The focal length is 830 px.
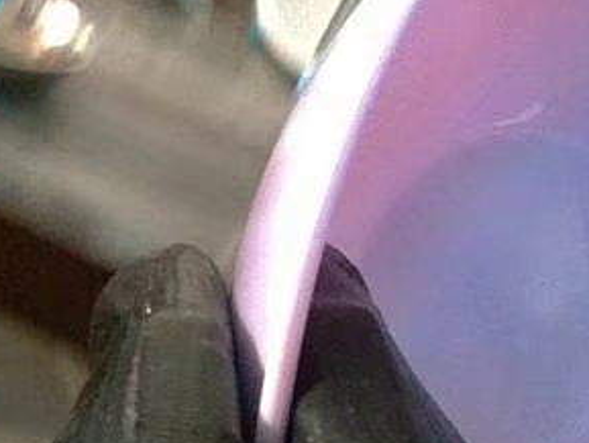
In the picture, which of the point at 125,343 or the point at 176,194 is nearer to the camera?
the point at 125,343

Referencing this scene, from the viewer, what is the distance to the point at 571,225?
0.135 m

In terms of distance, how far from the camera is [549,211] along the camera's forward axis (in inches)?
5.24

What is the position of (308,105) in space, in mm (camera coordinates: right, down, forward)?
(1, -11, 79)

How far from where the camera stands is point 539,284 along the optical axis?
0.442 ft

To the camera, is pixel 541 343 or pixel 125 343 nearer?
pixel 125 343

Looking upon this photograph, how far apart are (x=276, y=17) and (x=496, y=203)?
71.9 centimetres

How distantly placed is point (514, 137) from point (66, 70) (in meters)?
0.414

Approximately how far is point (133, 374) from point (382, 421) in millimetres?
20

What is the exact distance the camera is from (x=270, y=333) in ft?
0.224

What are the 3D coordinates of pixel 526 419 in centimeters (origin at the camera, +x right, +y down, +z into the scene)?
(3.6, 3.1, 13.7)

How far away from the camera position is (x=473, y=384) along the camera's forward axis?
0.430 feet

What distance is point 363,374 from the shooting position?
0.222ft

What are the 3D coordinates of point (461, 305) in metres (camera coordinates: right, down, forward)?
(0.025, 0.013, 0.129)

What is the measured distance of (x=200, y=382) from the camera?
65 millimetres

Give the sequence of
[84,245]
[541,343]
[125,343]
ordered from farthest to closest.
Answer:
[84,245] → [541,343] → [125,343]

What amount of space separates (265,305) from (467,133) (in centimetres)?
6.5

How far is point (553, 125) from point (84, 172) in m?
0.303

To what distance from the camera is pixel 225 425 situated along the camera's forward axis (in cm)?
6.3

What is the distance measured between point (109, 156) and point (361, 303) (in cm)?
37.3

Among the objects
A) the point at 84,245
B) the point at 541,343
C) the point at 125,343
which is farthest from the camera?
the point at 84,245

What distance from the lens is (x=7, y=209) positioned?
14.54 inches
